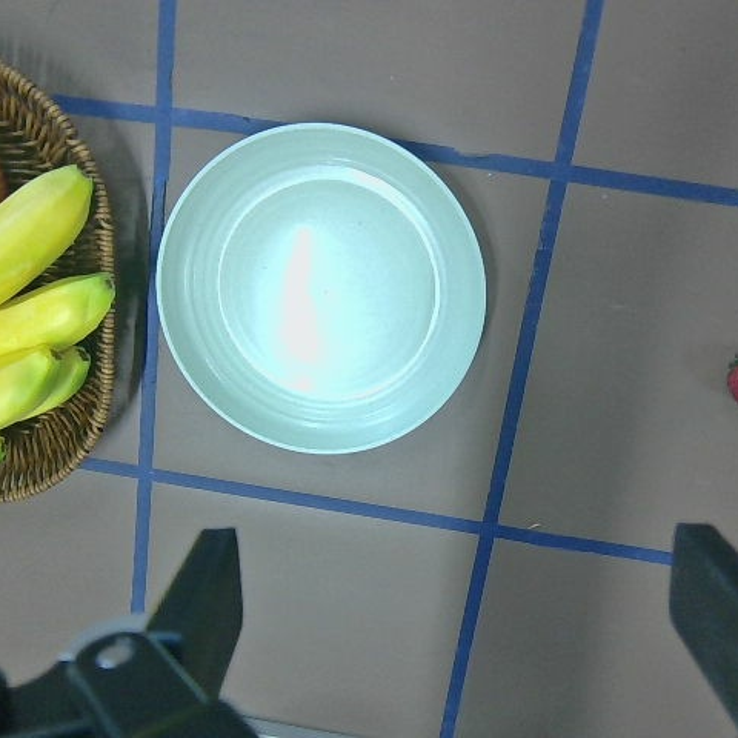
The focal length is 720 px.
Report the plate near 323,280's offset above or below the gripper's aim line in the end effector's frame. up: 0.03 m
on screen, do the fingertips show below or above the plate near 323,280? below
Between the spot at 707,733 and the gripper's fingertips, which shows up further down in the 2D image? the spot at 707,733
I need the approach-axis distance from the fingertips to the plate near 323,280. 0.29 m
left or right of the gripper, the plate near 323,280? left
